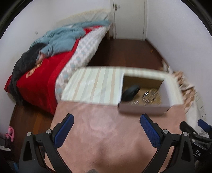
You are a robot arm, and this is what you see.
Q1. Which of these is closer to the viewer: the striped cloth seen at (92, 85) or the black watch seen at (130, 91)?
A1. the black watch

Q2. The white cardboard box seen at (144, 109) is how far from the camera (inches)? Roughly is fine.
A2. roughly 9 in

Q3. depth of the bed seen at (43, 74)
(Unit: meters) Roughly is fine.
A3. roughly 0.38 m

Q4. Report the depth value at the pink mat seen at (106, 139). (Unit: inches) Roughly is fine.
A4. roughly 9 in

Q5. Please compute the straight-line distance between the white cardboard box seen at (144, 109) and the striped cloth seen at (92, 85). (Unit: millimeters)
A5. roughly 243 mm

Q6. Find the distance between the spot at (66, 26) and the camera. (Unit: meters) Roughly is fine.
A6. roughly 1.52 m

